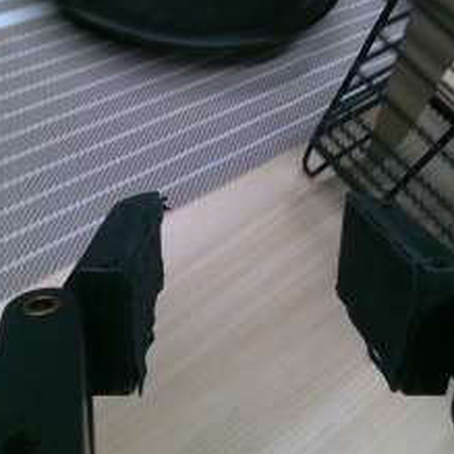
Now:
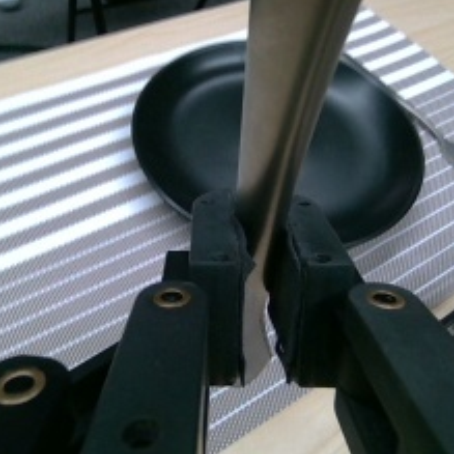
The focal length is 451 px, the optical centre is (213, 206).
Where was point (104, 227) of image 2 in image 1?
out of view
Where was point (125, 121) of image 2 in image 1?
out of view
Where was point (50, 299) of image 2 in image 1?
out of view
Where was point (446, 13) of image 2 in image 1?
out of view
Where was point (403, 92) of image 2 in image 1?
out of view
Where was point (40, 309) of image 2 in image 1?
out of view
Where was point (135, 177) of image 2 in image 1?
out of view
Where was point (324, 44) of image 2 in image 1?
moved
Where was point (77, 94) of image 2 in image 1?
out of view
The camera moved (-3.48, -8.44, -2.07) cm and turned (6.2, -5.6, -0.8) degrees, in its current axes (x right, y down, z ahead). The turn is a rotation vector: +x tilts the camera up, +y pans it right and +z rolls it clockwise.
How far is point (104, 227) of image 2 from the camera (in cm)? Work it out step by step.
Same point in image 1: out of view, so can't triangulate
Estimated depth ~ 29.5 cm
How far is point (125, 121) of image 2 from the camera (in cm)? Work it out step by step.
Same point in image 1: out of view, so can't triangulate
Estimated depth ~ 35.4 cm
